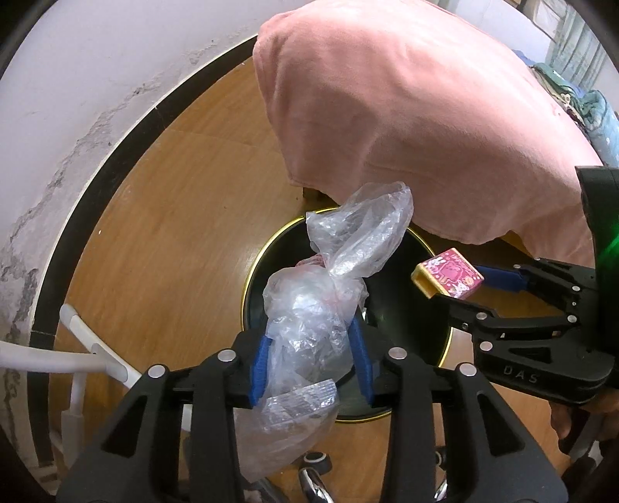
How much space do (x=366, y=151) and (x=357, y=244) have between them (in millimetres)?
167

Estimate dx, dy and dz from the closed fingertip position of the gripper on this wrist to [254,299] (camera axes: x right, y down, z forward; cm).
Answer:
(-5.8, 1.3, 10.9)

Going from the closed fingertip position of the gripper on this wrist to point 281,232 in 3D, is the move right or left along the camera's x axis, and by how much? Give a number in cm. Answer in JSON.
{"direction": "left", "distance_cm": 3.1}

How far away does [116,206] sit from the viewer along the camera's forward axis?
0.517 metres

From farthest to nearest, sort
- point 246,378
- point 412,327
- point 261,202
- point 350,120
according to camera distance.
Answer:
point 261,202, point 412,327, point 350,120, point 246,378

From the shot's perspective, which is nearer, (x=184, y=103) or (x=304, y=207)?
(x=304, y=207)

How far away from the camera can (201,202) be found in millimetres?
542

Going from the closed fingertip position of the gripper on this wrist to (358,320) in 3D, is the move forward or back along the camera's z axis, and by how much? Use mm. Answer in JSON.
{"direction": "back", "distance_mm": 25}

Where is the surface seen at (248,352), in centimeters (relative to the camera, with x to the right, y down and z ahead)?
(-2.3, 3.6, 8.0)

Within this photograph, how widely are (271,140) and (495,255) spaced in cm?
73.6

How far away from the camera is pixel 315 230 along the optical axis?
0.144 meters

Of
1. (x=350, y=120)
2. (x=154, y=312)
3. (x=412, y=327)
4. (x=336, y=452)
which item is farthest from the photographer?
(x=154, y=312)

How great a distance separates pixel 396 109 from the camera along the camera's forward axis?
19.6cm

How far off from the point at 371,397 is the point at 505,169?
10.53 inches

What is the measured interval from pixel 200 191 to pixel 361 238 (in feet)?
1.783

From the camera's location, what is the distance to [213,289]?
0.470 metres

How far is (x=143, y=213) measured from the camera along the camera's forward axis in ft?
1.700

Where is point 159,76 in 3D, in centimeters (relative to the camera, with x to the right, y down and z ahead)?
(-48.6, -56.6, 48.9)

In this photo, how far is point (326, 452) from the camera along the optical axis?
36.9 centimetres

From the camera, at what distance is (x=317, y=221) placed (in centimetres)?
14.7

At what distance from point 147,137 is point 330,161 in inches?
26.45

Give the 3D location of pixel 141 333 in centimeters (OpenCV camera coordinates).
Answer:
(-37.9, 18.0, 41.5)

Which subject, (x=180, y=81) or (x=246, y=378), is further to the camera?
(x=180, y=81)

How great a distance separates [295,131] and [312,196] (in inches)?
10.82

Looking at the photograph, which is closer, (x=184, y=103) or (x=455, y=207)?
(x=455, y=207)

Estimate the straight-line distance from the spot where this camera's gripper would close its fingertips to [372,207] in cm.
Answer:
7.6

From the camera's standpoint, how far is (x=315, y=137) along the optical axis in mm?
287
